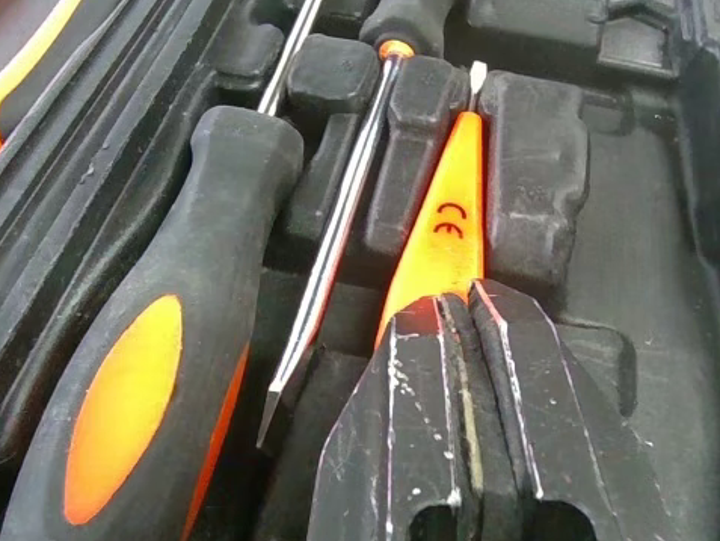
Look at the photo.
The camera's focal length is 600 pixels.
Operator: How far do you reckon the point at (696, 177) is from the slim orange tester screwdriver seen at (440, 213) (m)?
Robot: The distance is about 0.065 metres.
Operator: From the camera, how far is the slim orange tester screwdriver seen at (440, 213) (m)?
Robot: About 0.108 metres from the camera.
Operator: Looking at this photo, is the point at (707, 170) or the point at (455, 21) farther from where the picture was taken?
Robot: The point at (455, 21).
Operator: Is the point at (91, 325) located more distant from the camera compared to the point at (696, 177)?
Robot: No.
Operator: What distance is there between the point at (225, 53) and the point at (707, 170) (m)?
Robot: roughly 0.106 metres
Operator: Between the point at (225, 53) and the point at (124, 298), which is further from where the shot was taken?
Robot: The point at (225, 53).
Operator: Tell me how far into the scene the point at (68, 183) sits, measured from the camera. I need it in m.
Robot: 0.102 metres.
